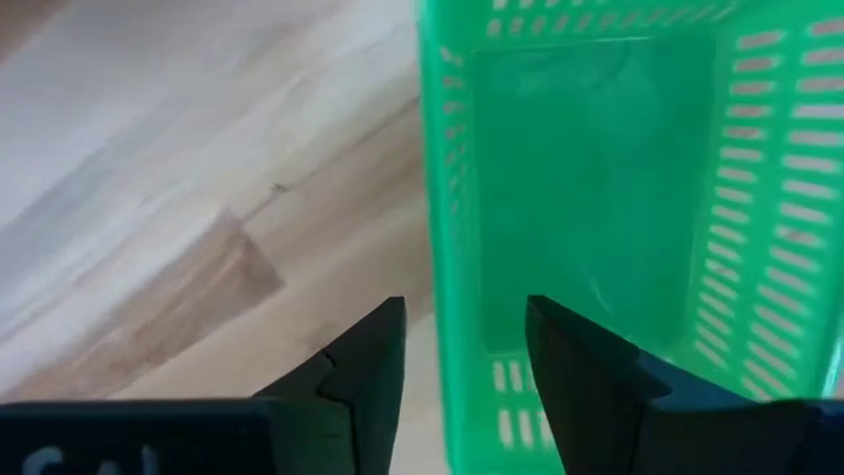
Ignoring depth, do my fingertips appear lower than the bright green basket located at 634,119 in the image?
yes
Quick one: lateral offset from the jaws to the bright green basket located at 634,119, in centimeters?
right: 6.7
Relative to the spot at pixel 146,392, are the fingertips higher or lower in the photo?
higher
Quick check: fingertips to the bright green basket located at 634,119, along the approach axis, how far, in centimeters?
6.6
